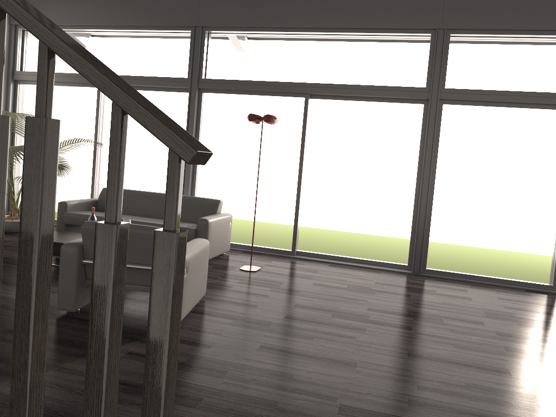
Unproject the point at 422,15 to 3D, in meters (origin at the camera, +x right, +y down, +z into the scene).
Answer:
(1.79, -2.16, 5.96)

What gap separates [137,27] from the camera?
7.03 metres

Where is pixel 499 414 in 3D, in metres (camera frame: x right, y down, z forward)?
(1.21, 1.22, 2.62)

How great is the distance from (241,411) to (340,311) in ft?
6.45

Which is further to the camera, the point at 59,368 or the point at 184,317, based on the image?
the point at 184,317

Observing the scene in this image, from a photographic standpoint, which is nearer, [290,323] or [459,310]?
[290,323]

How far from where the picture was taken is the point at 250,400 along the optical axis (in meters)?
2.54

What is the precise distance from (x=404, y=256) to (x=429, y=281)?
1604 mm

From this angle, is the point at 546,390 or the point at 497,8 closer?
the point at 546,390

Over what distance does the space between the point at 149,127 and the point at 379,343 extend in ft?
10.4

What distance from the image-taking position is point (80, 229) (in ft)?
21.1

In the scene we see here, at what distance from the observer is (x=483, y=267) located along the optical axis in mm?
6967

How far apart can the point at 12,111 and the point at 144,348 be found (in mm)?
6123

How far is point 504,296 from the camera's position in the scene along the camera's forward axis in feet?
17.6

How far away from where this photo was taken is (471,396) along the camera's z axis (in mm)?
2810

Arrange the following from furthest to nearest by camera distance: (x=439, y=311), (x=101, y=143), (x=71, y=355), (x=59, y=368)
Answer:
1. (x=101, y=143)
2. (x=439, y=311)
3. (x=71, y=355)
4. (x=59, y=368)

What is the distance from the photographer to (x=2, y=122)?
0.91m

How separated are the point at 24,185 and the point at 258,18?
608cm

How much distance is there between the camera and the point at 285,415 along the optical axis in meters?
2.42

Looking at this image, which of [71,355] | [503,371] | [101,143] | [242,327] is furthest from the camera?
[101,143]

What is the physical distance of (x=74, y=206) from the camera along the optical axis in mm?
6266

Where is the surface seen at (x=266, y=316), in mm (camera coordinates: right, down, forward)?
(-91, 1038, 3934)

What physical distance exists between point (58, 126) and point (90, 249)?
2.92m
